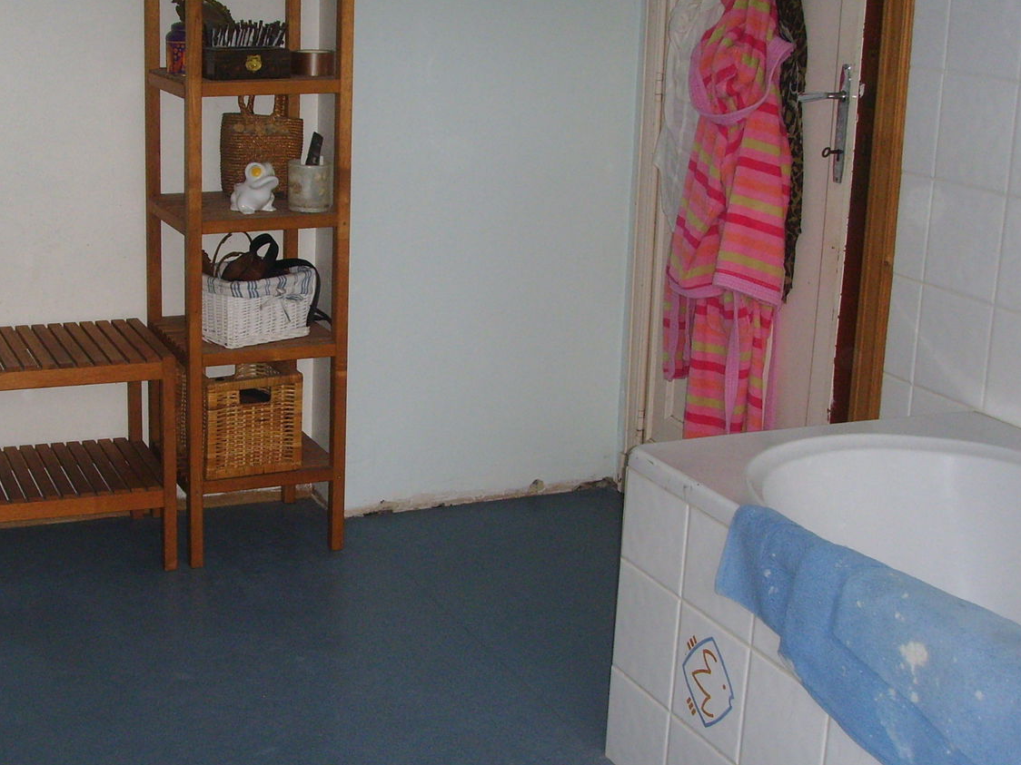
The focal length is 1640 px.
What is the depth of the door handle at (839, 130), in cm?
335.8
